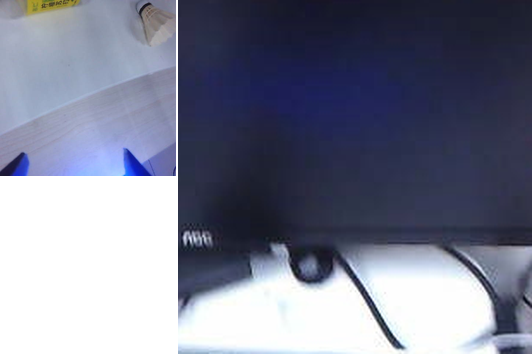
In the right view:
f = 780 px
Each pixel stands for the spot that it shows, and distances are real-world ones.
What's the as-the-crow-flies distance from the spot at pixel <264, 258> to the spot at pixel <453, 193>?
About 232 mm apart.
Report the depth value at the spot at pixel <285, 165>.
The spot at pixel <285, 165> sits about 545 mm away.
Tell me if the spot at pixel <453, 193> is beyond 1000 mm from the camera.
No.
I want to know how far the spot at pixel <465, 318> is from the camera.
The depth is 630 mm.
